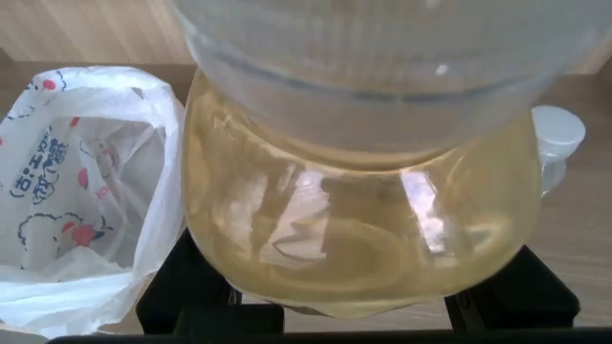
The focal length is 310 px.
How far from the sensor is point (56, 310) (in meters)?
0.29

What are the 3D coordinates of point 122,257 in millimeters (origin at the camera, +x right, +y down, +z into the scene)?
(-231, 111, 395)

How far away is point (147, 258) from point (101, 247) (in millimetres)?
128

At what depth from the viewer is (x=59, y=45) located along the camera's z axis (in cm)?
65.3

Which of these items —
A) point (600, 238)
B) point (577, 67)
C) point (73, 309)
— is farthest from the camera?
point (577, 67)

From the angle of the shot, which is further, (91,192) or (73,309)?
(91,192)

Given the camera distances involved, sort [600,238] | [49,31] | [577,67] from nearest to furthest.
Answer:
[600,238] → [577,67] → [49,31]

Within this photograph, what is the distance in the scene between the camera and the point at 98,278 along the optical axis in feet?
1.00

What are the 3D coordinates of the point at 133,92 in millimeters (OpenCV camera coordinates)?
(-240, -111, 437)

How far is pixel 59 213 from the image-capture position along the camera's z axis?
423mm

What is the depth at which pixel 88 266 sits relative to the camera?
35.2 centimetres

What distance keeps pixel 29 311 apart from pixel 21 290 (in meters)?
0.04

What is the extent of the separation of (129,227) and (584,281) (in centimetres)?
56.7

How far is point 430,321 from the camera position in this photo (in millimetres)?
330

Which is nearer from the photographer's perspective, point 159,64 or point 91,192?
point 91,192

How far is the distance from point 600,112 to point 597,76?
5.9 centimetres

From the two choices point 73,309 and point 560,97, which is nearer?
point 73,309

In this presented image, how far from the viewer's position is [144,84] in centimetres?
43.6

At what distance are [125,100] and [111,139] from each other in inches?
3.56

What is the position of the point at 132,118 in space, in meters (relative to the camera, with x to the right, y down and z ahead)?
(-0.256, -0.077, 0.464)

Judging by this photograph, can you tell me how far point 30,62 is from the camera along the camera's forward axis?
70.3 cm

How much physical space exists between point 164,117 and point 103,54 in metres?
0.34

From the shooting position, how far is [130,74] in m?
0.43
